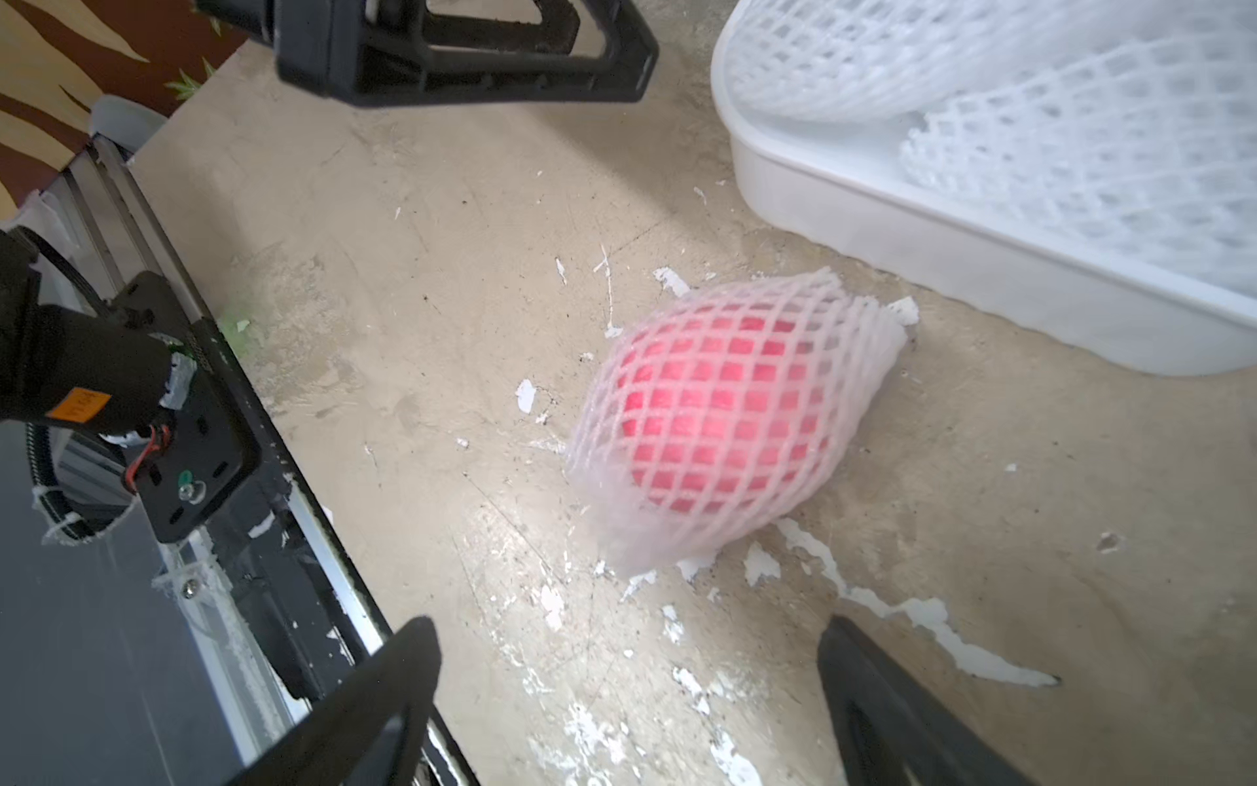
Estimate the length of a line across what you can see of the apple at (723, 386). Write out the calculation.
Real size ≈ 7.7 cm
Edges: (674, 303), (795, 506)
Apparent size = sqrt((795 - 674)^2 + (506 - 303)^2) = 236 px
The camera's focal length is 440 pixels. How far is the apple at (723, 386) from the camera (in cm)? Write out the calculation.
Distance = focal length * real size / apparent size = 440 * 7.7 / 236 = 14.4 cm
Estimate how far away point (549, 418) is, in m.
0.236
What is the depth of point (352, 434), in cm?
26.3
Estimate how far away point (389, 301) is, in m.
0.282
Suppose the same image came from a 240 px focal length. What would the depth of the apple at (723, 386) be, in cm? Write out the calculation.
Distance = focal length * real size / apparent size = 240 * 7.7 / 236 = 7.8 cm
